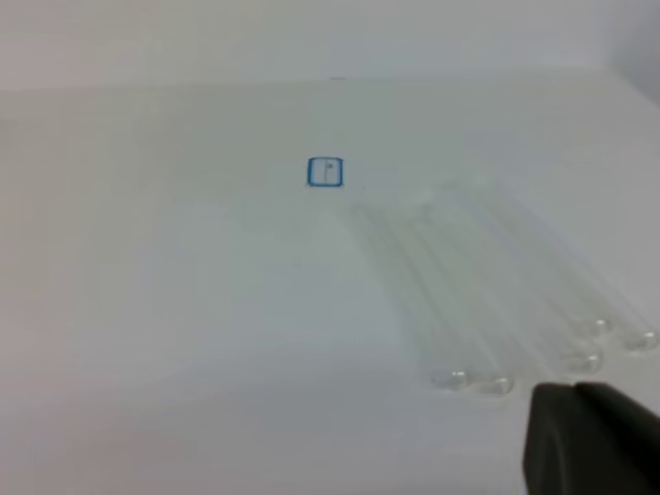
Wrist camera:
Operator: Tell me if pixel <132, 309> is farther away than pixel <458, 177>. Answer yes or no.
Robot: no
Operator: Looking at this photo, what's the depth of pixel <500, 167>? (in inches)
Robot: 18.0 inches
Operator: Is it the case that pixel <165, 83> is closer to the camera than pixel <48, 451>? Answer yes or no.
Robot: no
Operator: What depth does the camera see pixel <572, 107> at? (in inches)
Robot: 21.1 inches
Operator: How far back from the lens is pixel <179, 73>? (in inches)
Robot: 21.2 inches
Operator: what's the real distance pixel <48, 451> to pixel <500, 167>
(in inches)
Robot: 13.6 inches
